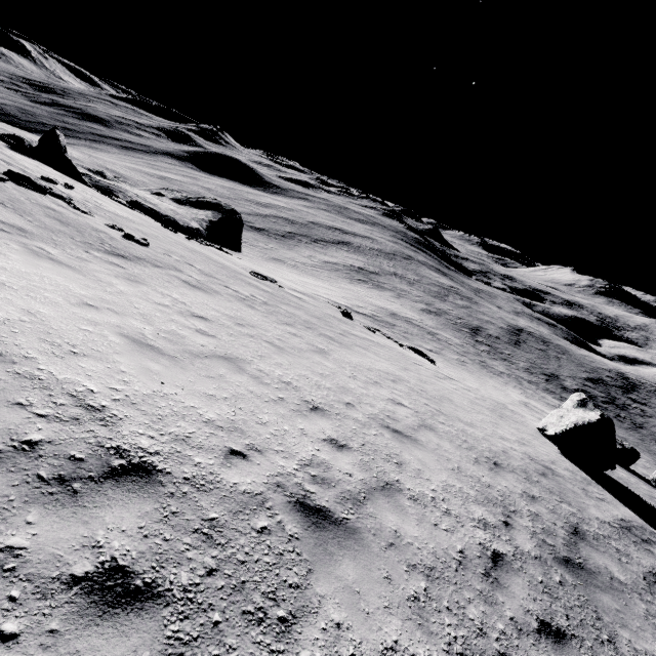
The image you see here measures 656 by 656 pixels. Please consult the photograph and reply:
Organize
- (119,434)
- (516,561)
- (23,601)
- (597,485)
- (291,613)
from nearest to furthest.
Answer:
1. (23,601)
2. (291,613)
3. (119,434)
4. (516,561)
5. (597,485)

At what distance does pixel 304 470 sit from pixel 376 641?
2215mm

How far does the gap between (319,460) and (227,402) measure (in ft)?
6.20

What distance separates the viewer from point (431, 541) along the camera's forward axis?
17.0 feet

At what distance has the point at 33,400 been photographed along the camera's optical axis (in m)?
3.35

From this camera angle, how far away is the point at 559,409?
585 inches

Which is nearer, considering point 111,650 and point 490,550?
point 111,650

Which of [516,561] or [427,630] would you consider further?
[516,561]

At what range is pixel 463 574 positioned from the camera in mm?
4930

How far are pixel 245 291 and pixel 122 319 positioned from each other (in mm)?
8142

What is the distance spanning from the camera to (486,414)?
538 inches

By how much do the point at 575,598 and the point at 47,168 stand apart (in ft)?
90.1

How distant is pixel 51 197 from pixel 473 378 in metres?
26.3

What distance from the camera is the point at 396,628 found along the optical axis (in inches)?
142

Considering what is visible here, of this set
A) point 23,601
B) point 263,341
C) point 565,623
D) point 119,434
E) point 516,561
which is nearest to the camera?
point 23,601

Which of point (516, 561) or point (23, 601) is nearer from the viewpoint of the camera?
point (23, 601)

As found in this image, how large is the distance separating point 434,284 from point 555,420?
59.9 m

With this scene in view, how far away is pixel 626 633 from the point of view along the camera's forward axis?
222 inches

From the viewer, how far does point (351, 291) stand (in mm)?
41562

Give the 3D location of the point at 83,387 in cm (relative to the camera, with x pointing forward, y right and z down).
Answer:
(395, -294, 72)

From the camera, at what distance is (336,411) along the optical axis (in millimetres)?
7578

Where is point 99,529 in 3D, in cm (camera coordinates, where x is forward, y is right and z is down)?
(273, -190, 168)

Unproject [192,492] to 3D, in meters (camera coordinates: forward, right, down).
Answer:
(3.53, -1.46, 1.77)
